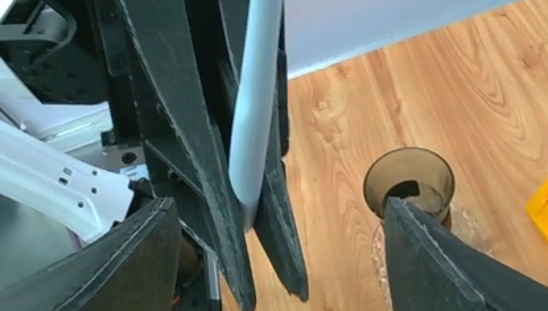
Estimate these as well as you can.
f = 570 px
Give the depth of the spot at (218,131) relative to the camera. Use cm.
The spot at (218,131) sits about 18.2 centimeters away.
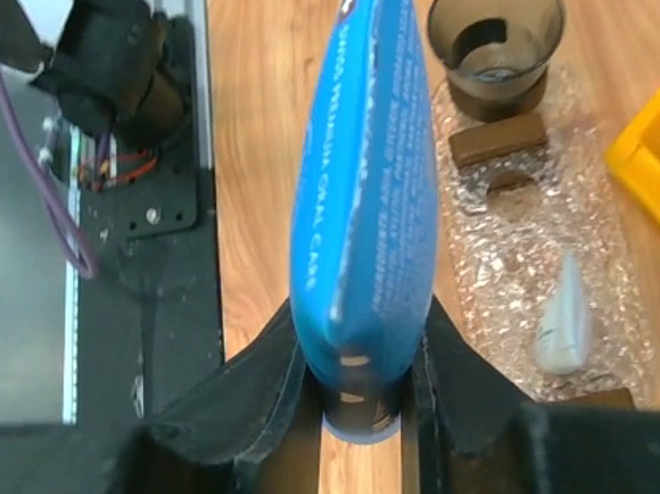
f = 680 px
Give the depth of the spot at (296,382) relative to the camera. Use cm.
The spot at (296,382) sits about 9.4 centimeters away.
